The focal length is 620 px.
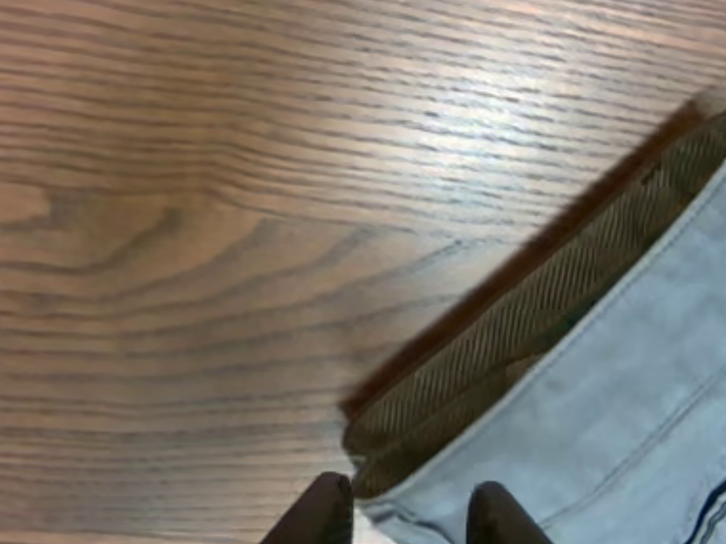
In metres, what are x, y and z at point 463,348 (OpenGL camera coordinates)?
(0.035, -0.026, -0.212)

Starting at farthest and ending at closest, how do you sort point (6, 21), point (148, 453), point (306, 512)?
point (148, 453) > point (6, 21) > point (306, 512)

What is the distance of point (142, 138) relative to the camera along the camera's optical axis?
7.92 inches

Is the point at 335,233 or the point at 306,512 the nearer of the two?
the point at 306,512

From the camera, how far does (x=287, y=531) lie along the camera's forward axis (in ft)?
0.239

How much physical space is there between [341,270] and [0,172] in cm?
10.9

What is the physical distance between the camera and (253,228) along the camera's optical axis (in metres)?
0.208

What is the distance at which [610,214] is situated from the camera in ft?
0.664

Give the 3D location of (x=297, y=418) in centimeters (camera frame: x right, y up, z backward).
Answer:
(-2.3, -5.2, -22.3)

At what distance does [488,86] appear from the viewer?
201mm

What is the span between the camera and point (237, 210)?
0.207 m

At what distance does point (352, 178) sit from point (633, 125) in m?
0.097

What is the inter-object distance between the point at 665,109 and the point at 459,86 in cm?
7.2

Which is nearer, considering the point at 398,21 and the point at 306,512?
the point at 306,512

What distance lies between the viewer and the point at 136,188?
20.4cm

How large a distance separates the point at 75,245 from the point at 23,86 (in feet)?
0.163

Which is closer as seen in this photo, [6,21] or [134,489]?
[6,21]

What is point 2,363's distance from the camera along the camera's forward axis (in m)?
0.215

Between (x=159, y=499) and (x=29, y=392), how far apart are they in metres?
0.058

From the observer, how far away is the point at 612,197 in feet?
0.669

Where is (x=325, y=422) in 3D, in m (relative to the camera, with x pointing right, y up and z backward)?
(-0.013, -0.054, -0.223)

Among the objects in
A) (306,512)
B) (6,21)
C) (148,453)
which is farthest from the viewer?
(148,453)

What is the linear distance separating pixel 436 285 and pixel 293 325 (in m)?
0.051
